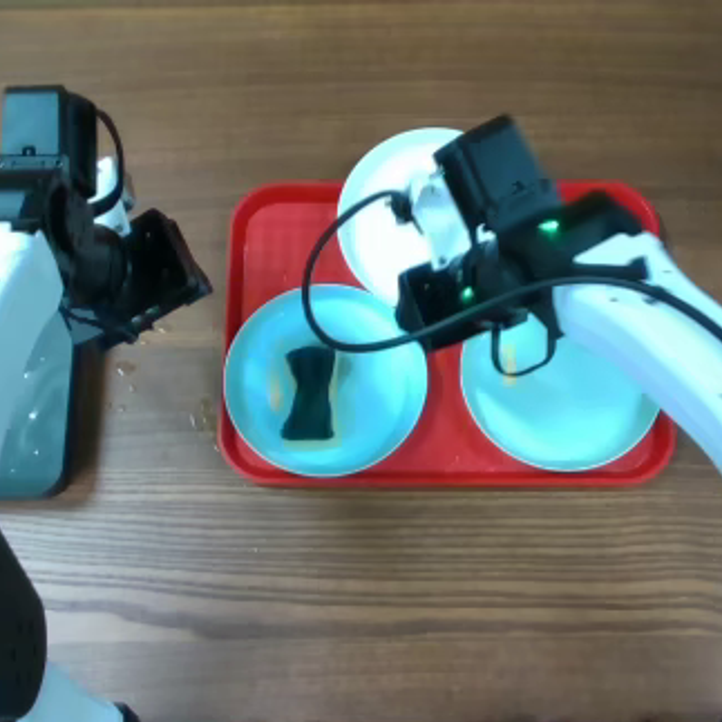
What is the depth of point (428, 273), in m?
0.765
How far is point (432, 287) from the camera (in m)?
0.765
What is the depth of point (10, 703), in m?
0.459
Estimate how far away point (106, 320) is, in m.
0.747
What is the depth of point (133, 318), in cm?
74.7
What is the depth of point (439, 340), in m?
0.763
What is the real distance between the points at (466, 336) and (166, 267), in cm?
22.7
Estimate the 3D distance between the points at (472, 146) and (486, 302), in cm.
12.1
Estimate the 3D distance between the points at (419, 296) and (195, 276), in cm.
16.6
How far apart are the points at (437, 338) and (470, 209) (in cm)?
11.3
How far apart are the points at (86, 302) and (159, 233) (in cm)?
8.0
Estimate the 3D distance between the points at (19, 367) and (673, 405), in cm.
34.7
